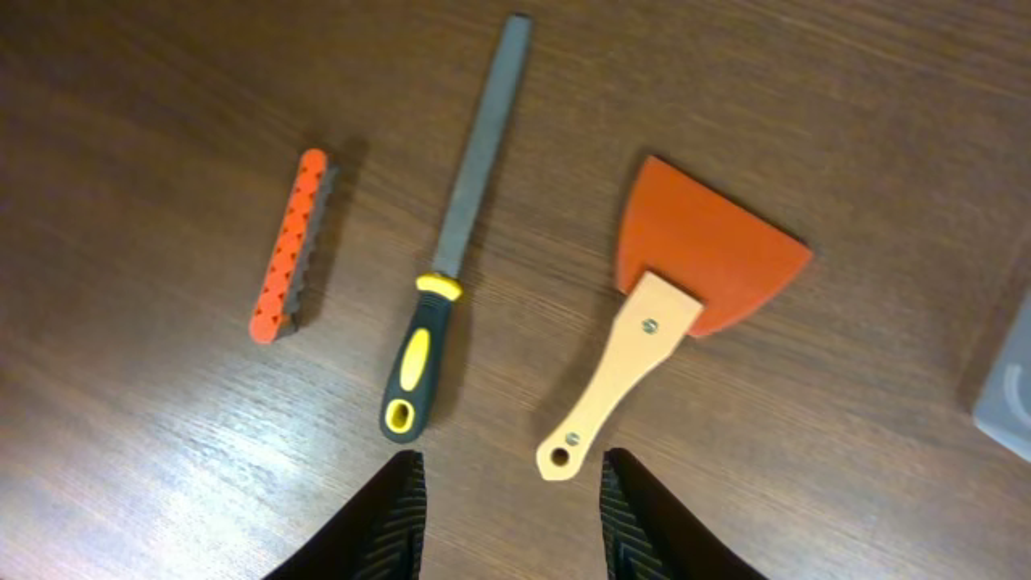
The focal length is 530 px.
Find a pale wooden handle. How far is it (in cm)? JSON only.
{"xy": [661, 311], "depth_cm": 27.5}
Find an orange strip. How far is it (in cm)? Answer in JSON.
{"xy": [269, 316], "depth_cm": 31.7}
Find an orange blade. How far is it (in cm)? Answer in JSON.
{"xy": [693, 239], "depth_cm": 27.7}
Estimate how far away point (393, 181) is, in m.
0.32
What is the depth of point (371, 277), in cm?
32.6
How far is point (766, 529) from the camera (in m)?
0.29
